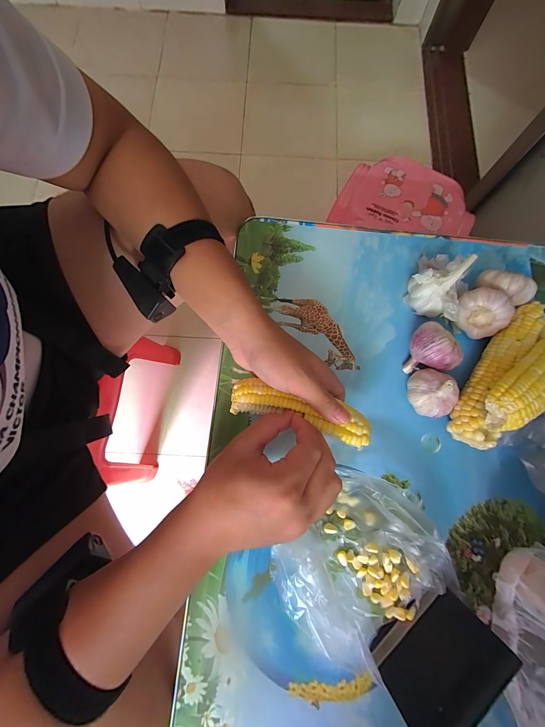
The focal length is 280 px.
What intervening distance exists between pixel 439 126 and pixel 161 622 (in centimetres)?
150.7

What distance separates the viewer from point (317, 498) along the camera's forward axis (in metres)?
0.207

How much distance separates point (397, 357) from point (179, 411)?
0.641 metres

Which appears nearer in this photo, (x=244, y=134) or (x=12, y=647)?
(x=12, y=647)

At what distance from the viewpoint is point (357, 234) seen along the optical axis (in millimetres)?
372

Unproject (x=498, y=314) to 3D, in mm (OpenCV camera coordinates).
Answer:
(243, -53, 304)

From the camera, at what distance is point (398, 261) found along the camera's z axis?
0.372 metres

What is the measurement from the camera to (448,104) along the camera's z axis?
1.146 m

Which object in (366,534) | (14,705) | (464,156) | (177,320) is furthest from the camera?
(464,156)

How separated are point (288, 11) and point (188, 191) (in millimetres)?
1564

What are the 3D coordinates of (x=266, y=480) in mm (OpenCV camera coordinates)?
(-4, 80, 193)

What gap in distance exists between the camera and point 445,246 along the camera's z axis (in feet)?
1.243

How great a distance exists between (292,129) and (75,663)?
1378mm

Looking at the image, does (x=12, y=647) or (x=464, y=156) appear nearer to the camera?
(x=12, y=647)

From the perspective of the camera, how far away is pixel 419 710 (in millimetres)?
227

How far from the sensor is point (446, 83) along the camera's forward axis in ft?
3.845

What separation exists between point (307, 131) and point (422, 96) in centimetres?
46.5

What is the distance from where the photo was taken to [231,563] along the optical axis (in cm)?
28.5

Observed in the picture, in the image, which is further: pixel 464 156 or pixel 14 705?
pixel 464 156

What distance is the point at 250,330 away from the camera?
249 millimetres

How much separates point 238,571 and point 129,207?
364 millimetres

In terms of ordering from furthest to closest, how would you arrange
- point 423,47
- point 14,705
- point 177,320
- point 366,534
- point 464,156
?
1. point 423,47
2. point 464,156
3. point 177,320
4. point 366,534
5. point 14,705

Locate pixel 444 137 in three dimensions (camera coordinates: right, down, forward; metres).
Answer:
(0.629, -0.826, 1.034)
